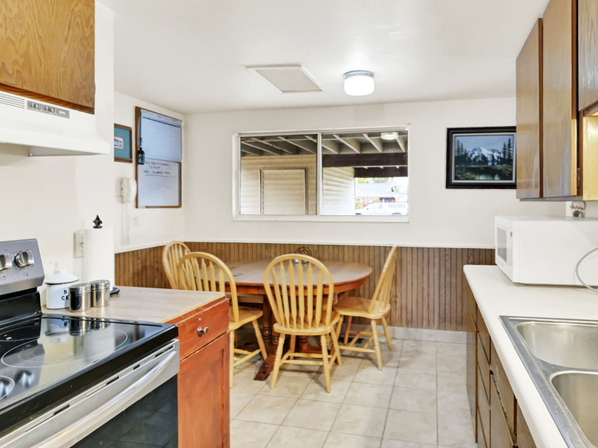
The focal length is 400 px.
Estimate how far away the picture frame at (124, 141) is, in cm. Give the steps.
Endpoints: (123, 125), (123, 162)
Actual size ≈ 31.7 cm
Size in pixels = 162 - 125 = 37 px
Distance from the camera = focal length * actual size / size in pixels = 400 * 31.7 / 37 = 342.7 cm
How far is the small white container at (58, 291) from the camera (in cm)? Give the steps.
Endpoints: (58, 269), (58, 309)
Actual size ≈ 15.8 cm
Size in pixels = 309 - 269 = 40 px
Distance from the camera = focal length * actual size / size in pixels = 400 * 15.8 / 40 = 158.0 cm
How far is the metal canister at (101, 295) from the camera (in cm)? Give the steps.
Endpoints: (100, 279), (100, 307)
Actual size ≈ 11.1 cm
Size in pixels = 307 - 279 = 28 px
Distance from the camera = focal length * actual size / size in pixels = 400 * 11.1 / 28 = 158.6 cm
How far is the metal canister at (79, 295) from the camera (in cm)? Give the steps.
Endpoints: (79, 283), (79, 311)
Actual size ≈ 10.9 cm
Size in pixels = 311 - 283 = 28 px
Distance from the camera = focal length * actual size / size in pixels = 400 * 10.9 / 28 = 155.7 cm
